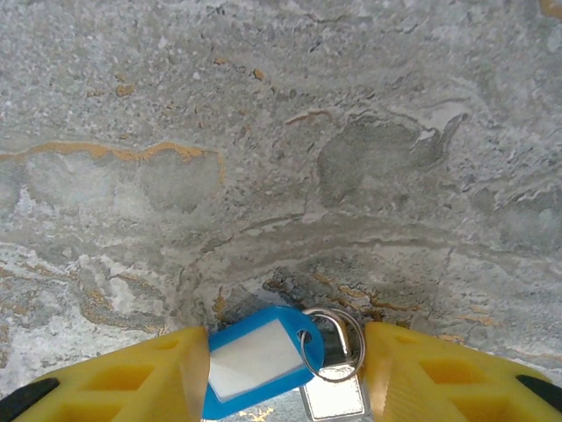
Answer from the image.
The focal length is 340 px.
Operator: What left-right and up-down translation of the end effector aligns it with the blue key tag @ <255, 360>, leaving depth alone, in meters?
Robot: left: 0.008, down: 0.005
